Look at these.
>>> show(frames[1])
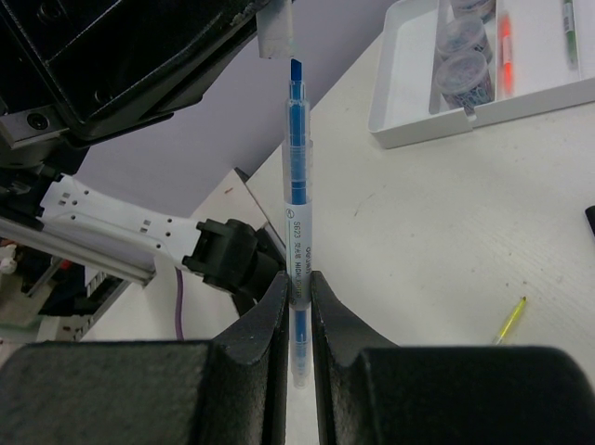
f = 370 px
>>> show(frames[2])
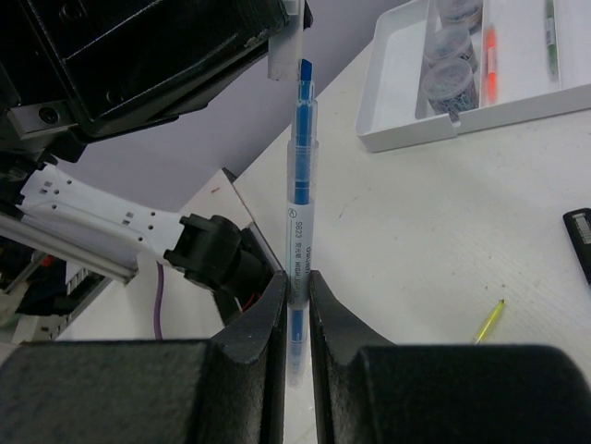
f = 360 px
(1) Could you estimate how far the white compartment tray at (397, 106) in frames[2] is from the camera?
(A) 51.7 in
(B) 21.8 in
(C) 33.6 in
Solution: B
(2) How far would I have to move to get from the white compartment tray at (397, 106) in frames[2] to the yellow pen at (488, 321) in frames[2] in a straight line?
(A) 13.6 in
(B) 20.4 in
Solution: A
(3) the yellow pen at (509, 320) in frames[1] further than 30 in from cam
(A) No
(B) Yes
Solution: A
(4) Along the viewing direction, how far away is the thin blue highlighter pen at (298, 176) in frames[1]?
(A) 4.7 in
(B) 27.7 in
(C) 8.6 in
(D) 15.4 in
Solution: A
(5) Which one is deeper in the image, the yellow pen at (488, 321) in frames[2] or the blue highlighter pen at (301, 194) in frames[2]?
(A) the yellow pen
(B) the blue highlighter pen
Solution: A
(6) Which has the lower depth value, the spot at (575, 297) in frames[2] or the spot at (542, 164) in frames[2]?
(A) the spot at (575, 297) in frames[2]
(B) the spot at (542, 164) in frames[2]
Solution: A
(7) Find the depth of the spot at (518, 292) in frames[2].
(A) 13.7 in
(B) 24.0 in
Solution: A
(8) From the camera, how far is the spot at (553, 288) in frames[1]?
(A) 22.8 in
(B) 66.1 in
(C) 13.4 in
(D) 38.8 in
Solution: C
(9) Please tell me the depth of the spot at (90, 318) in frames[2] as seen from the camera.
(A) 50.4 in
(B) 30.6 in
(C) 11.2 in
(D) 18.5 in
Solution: B
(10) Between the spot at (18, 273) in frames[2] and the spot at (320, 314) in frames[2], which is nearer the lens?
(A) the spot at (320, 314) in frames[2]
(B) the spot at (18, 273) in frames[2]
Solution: A
